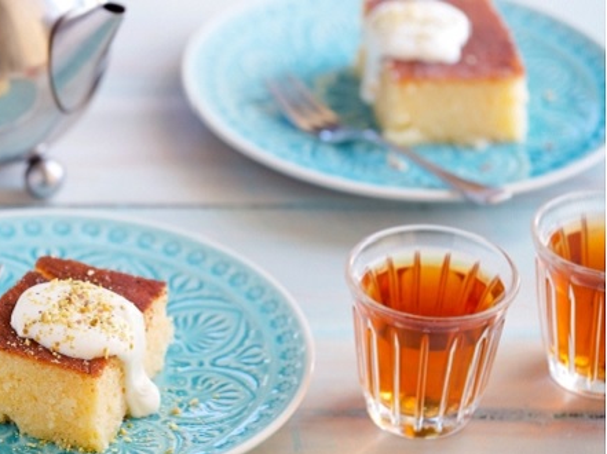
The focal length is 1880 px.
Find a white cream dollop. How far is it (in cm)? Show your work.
Position in the image: (90, 332)
Opposite edges: (29, 288), (158, 390)
Size in pixels = √((158 - 29)² + (390 - 288)²) = 164 px
True size ≈ 6.2 cm
Distance from the camera = focal length × true size / size in pixels = 1880 × 6.2 / 164 = 71.1 cm
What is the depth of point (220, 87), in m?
0.97
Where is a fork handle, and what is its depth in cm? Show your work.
Position in the image: (445, 175)
Opposite edges: (364, 134), (501, 201)
Size in pixels = √((501 - 364)² + (201 - 134)²) = 153 px
True size ≈ 7.1 cm
Distance from the camera = focal length × true size / size in pixels = 1880 × 7.1 / 153 = 87.2 cm
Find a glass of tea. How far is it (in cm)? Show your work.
Position in the image: (428, 323)
Opposite edges: (414, 436), (437, 227)
Size in pixels = √((437 - 414)² + (436 - 227)²) = 210 px
True size ≈ 8.2 cm
Distance from the camera = focal length × true size / size in pixels = 1880 × 8.2 / 210 = 73.4 cm
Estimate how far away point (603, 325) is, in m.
0.74
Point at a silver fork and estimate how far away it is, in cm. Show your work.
Position in the image: (339, 132)
Opposite edges: (270, 91), (501, 201)
Size in pixels = √((501 - 270)² + (201 - 91)²) = 256 px
True size ≈ 12.8 cm
Distance from the camera = focal length × true size / size in pixels = 1880 × 12.8 / 256 = 94.0 cm
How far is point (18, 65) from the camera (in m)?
0.82
